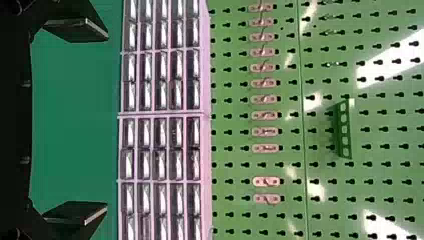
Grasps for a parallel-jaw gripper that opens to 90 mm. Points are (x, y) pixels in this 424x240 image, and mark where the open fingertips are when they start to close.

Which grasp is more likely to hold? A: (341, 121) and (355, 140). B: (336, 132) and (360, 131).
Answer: B

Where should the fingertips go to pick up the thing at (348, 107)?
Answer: [[335, 120], [361, 123]]

